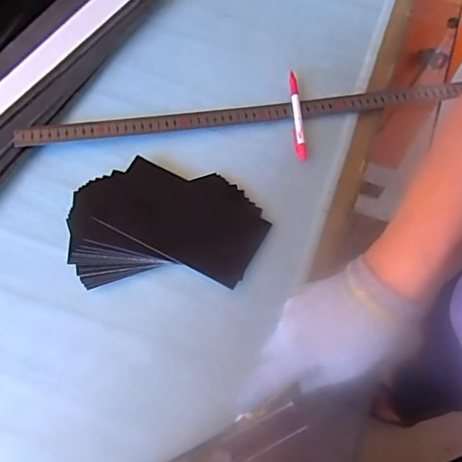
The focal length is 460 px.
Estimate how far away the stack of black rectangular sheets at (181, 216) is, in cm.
51.3
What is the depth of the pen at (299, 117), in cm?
57.5
